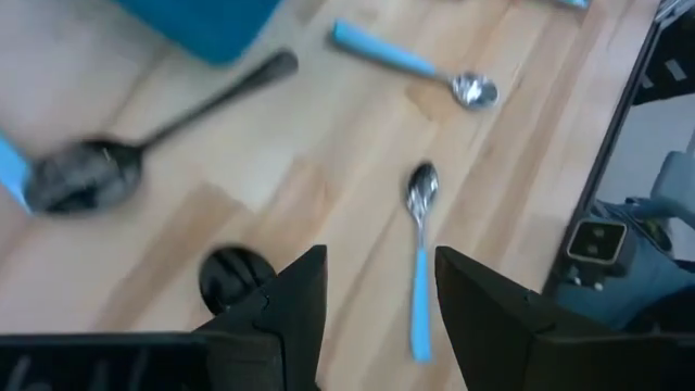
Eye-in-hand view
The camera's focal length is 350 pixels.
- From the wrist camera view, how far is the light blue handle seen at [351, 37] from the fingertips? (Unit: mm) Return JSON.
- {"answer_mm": 196}
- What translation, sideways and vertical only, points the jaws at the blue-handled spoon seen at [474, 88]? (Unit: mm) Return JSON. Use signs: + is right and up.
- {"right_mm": 95, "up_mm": 42}
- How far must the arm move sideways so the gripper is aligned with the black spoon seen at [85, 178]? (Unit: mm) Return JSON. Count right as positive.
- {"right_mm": -144}
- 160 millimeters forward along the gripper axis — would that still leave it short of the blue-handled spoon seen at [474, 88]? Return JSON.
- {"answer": true}
